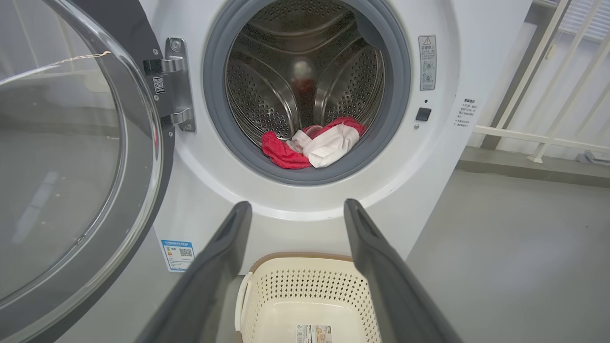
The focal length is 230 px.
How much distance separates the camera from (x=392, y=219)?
1.736 feet

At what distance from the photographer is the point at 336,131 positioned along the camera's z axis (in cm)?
52.5

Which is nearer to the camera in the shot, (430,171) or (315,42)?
(430,171)

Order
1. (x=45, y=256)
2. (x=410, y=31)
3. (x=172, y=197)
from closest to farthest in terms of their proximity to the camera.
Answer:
(x=45, y=256)
(x=410, y=31)
(x=172, y=197)

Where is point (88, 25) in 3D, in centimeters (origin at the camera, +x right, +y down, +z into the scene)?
(-19.2, -14.3, 19.2)

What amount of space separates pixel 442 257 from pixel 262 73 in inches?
34.20

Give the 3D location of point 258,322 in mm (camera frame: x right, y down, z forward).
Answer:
(-108, 322, 541)

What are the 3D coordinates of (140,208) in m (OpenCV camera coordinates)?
(-0.190, 0.027, 0.265)

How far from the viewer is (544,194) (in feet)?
4.32

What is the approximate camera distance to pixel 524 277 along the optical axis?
2.517 ft

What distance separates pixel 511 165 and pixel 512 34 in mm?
1513

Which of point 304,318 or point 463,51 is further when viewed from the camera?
point 304,318

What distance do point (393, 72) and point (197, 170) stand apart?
1.304ft

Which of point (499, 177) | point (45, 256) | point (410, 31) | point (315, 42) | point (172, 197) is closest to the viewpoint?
point (45, 256)

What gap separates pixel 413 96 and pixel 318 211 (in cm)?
29.5

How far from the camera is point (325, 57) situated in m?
0.69

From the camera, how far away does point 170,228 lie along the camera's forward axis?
51.9cm

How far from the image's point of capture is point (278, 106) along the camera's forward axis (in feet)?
2.53

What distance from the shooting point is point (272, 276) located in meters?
0.56

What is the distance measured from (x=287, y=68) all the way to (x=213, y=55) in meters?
0.40

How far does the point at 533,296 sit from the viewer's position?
703 millimetres

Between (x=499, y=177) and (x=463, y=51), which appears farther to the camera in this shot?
(x=499, y=177)

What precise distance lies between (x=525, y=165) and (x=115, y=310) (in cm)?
216.9
